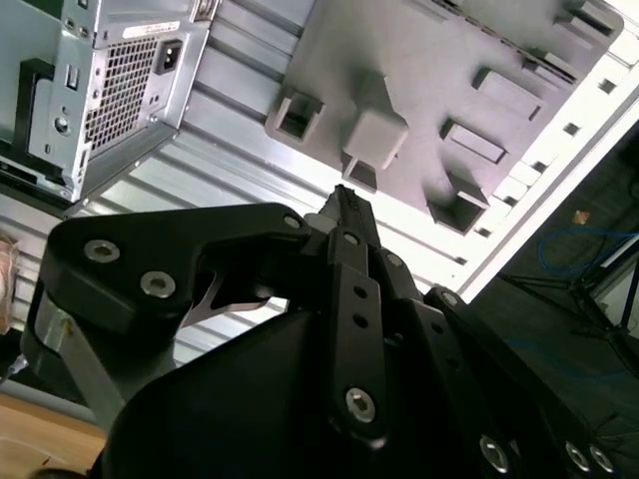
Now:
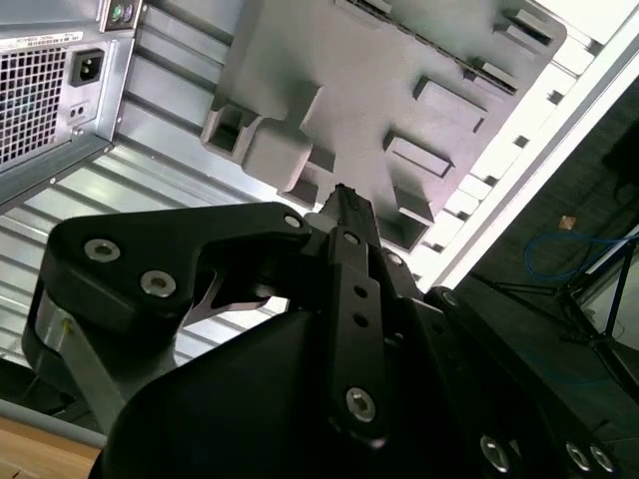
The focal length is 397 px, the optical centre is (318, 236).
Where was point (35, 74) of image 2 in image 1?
[135, 61]
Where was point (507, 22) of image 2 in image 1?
[568, 14]
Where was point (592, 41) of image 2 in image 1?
out of view
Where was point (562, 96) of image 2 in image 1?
[614, 85]
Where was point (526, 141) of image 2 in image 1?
[577, 129]
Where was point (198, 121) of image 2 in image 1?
[262, 109]
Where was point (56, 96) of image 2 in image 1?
[144, 83]
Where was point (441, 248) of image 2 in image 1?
[488, 233]
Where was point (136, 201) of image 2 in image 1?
[195, 187]
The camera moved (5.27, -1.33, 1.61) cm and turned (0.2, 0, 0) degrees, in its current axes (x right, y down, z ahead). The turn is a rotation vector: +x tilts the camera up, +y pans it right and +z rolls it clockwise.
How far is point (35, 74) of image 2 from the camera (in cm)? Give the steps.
In image 1: (135, 61)
Lens distortion: small
With the camera's turn undone = (135, 61) rotated by (-0.2, 0, 0) degrees = (135, 63)
Shift in x = 135 - 35 = 100 px
Pixels from centre = 135 - 318 = -183 px
Depth = (focal length * move right - pixels from centre * move ahead) / shift = (397 * 5.27 - (-183) * 1.61) / 100 = (2092.19 - (-294.63)) / 100 = 2386.82 / 100 = 23.9 cm
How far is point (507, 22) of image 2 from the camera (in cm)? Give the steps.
In image 1: (568, 14)
Lens distortion: small
With the camera's turn undone = (568, 14) rotated by (-0.2, 0, 0) degrees = (568, 16)
Shift in x = 568 - 507 = 61 px
Pixels from centre = 568 - 318 = 250 px
Depth = (focal length * move right - pixels from centre * move ahead) / shift = (397 * 5.27 - 250 * 1.61) / 61 = (2092.19 - 402.5) / 61 = 1689.69 / 61 = 27.7 cm
